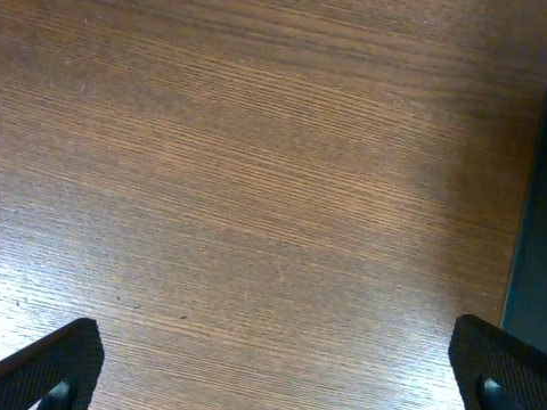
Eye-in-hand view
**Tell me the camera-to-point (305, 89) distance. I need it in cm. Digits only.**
21.8

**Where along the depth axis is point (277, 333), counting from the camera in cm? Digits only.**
22.5

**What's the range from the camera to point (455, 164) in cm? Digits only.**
21.9

